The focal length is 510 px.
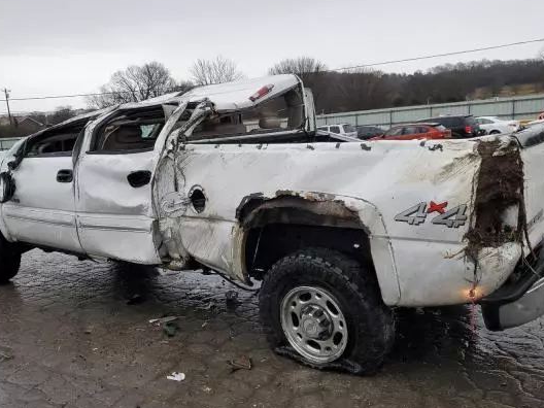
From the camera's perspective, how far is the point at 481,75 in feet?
194

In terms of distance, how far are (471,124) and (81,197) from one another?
21.7 metres

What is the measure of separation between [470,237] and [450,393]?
3.43 feet

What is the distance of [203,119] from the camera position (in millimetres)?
4002

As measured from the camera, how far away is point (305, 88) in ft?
16.7

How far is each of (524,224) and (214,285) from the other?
11.0 ft

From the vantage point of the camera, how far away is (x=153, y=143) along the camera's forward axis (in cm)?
435

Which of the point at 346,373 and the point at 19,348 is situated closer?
the point at 346,373

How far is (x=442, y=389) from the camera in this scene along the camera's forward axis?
3.05m

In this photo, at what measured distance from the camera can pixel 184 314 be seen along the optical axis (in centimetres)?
454

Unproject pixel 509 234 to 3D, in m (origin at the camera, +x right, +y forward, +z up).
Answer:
(1.20, 2.62, -0.15)

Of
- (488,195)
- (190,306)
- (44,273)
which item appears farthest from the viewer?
(44,273)

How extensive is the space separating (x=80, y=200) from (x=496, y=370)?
3.42m

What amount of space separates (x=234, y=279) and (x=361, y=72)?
75.4 metres

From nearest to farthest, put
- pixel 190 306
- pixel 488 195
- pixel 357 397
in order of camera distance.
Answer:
pixel 488 195 → pixel 357 397 → pixel 190 306

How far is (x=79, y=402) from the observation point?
3126 mm

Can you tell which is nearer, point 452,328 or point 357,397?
point 357,397

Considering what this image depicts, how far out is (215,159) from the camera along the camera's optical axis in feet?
11.5

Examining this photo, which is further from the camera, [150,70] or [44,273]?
[150,70]

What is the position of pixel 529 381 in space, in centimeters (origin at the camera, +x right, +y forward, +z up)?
(155, 309, -107)

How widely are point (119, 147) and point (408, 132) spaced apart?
750 inches

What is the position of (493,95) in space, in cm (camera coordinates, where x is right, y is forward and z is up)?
(2488, 5849, 1223)

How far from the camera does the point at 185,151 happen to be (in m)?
3.71
